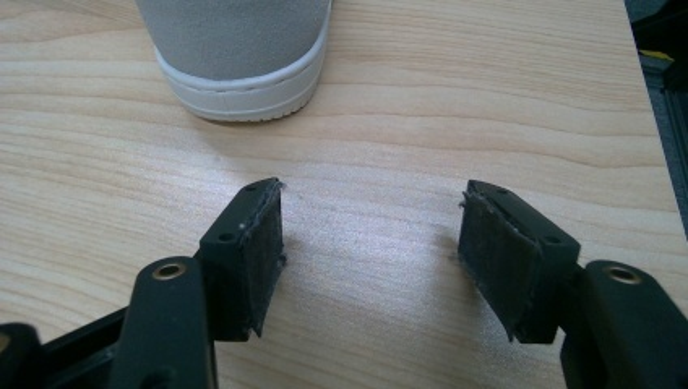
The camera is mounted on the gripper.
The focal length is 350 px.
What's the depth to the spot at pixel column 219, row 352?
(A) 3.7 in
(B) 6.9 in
(A) 3.7 in
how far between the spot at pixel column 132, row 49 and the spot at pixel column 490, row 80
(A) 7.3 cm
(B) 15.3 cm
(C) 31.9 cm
(B) 15.3 cm
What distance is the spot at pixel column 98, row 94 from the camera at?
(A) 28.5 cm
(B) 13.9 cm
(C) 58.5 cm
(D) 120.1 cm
(B) 13.9 cm
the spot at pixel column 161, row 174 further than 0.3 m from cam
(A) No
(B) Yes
(A) No
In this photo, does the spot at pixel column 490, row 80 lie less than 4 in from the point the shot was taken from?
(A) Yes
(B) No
(B) No
